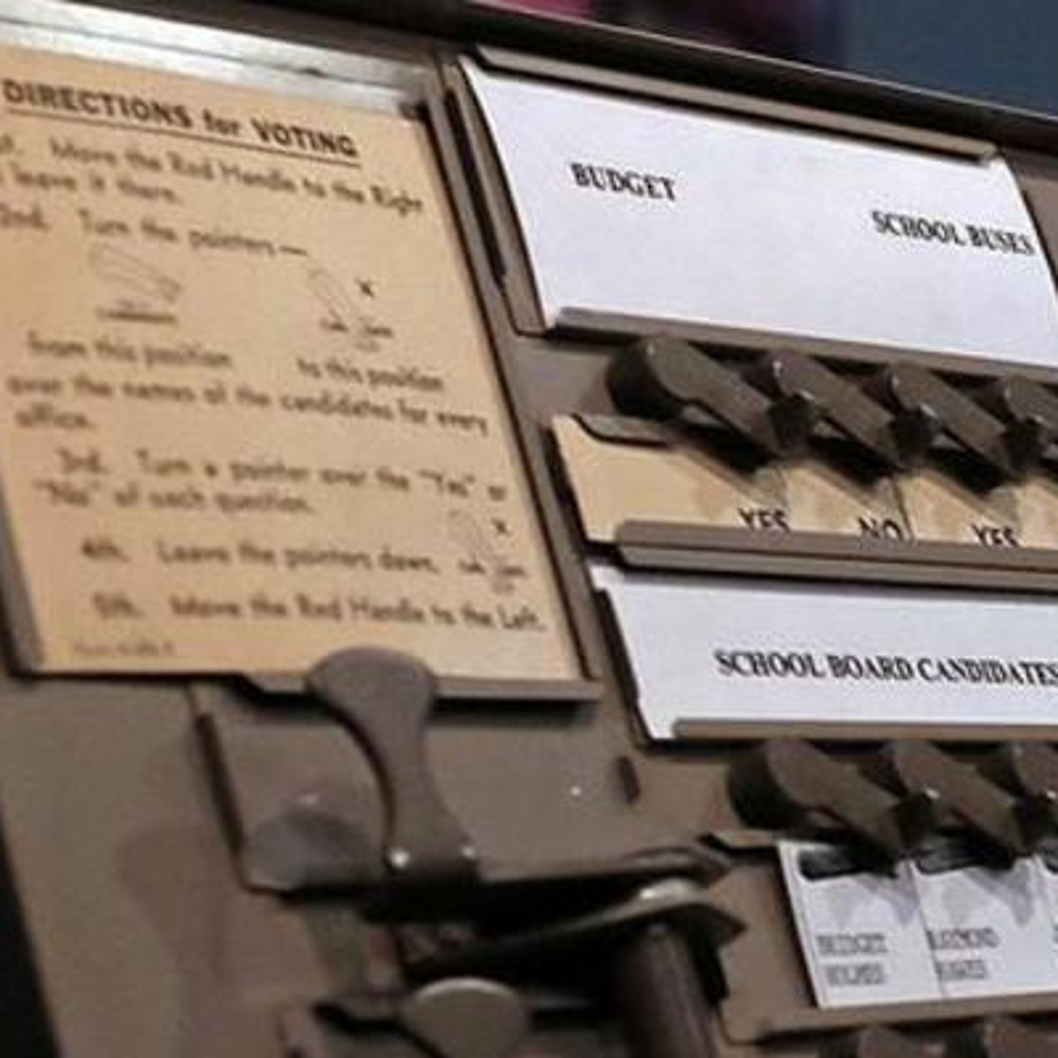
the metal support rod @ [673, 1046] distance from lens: 84 cm
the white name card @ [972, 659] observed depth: 96 cm
